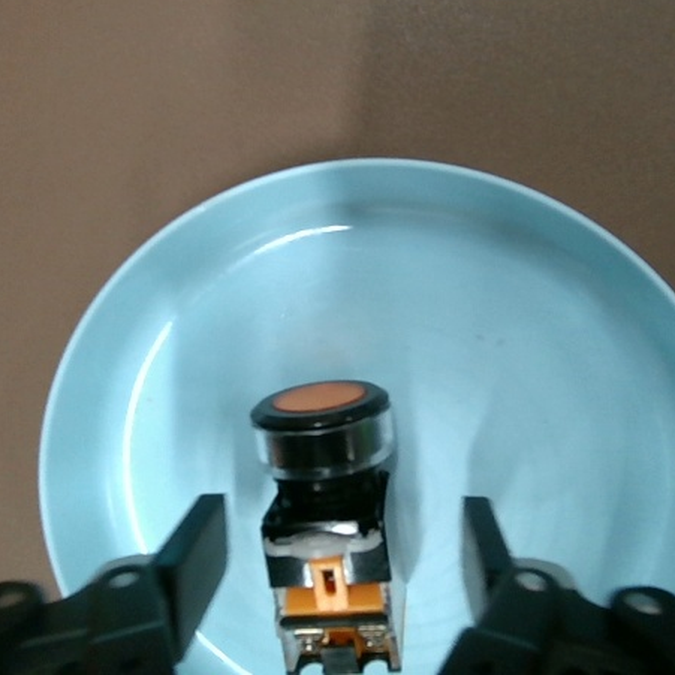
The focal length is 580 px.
Measured at the fingertips, my distance to the light blue plate at (562, 391) is 2.9 in.
